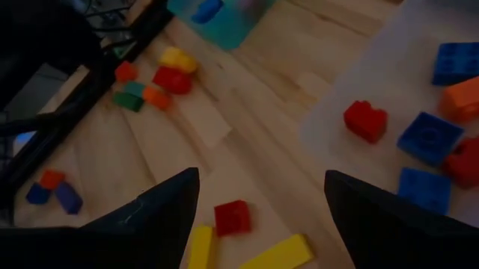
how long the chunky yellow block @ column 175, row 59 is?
6.1 centimeters
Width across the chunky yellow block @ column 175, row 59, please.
2.9 centimeters
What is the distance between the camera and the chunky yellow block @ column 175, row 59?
38.0 centimeters
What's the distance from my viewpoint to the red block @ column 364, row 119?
21.2 centimeters
